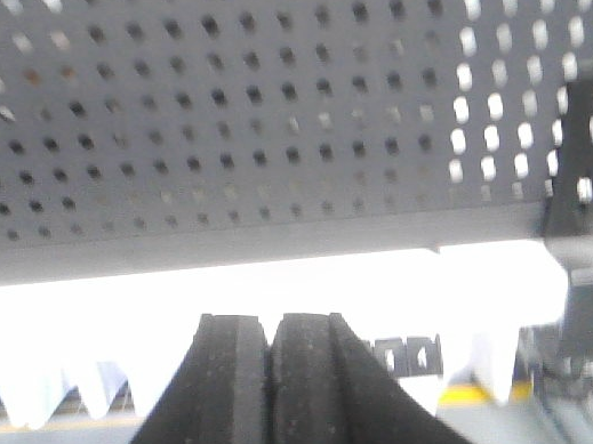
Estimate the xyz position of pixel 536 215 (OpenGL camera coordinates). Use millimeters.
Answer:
(123, 4, -299)

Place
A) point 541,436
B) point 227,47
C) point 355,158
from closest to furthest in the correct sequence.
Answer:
1. point 227,47
2. point 355,158
3. point 541,436

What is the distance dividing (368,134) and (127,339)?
15.8cm

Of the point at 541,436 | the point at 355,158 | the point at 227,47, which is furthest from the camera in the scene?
the point at 541,436

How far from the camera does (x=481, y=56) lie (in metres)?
0.26

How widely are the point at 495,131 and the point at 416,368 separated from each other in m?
0.12

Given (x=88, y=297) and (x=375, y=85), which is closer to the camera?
(x=375, y=85)

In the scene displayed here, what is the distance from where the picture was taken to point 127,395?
1.29 metres

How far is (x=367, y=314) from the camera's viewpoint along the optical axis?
287mm

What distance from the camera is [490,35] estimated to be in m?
0.25

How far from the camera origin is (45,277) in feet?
0.98

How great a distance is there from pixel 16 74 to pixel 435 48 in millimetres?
188

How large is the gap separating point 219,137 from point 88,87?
6.4 cm

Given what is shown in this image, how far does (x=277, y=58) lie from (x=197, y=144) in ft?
0.19

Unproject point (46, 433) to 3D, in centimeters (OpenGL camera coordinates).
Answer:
(-55.0, -46.5, -124.5)

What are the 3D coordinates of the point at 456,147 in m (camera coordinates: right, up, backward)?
(0.077, 0.036, -0.277)

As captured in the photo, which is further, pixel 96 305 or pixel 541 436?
pixel 541 436

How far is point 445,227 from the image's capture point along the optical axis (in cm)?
30.0

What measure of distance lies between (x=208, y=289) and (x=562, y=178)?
185 mm

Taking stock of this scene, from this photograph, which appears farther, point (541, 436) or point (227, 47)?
point (541, 436)

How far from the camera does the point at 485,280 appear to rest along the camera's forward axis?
11.46 inches

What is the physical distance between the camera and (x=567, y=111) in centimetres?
26.9

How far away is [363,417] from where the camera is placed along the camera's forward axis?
0.251 feet
